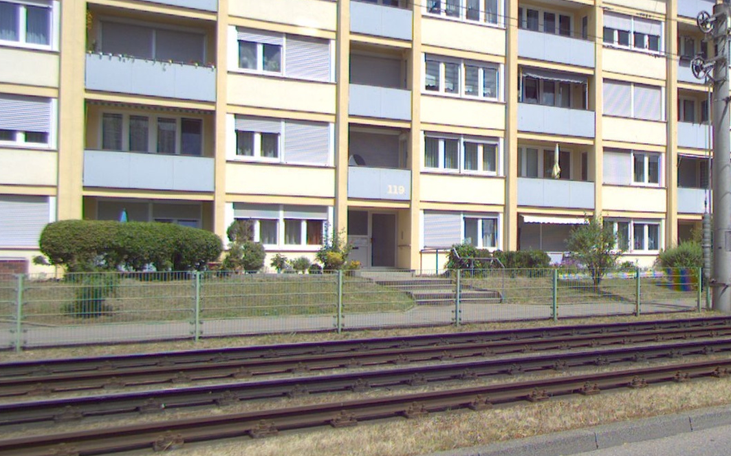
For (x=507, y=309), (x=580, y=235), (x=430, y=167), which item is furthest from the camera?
(x=430, y=167)

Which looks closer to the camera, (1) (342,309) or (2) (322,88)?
(1) (342,309)

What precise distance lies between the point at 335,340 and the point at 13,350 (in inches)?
181

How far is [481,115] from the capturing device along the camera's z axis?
947 inches

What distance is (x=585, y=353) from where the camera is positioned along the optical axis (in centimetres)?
946

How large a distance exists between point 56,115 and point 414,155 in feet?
34.3

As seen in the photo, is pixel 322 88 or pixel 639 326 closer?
pixel 639 326

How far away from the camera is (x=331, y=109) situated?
886 inches

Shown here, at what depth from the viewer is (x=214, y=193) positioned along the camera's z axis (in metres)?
21.2

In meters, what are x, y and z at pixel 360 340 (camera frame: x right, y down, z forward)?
(-0.06, 1.80, 11.38)

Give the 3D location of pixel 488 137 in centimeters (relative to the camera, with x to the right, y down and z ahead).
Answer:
(448, -317, 2425)

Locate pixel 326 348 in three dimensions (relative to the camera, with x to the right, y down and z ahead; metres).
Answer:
(-0.59, 1.86, 11.02)

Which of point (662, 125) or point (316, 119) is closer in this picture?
point (316, 119)

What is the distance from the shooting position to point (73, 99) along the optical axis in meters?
20.2

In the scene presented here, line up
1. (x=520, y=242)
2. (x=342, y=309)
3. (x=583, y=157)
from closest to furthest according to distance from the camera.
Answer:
(x=342, y=309)
(x=520, y=242)
(x=583, y=157)

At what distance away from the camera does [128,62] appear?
2066 cm

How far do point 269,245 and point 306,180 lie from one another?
231cm

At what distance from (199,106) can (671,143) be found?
1802cm

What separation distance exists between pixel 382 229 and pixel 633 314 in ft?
35.5

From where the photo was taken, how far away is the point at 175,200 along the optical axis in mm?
22010

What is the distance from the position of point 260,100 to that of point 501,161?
8624mm

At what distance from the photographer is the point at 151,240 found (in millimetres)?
18596

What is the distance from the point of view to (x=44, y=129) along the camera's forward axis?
66.6 ft
